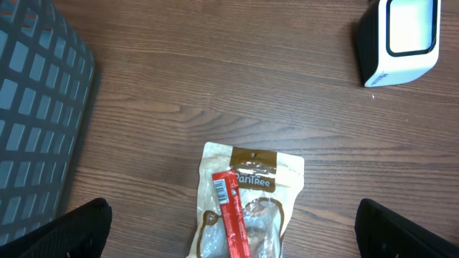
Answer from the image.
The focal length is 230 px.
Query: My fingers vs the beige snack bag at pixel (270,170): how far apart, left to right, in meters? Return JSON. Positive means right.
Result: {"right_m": 0.059}
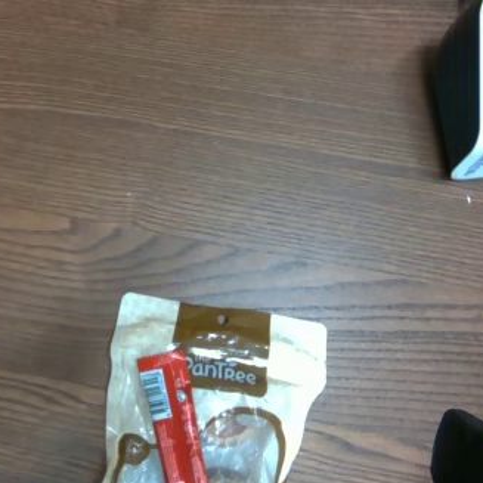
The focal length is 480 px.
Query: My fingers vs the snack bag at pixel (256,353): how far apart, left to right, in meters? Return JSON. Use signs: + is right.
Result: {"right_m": 0.058}
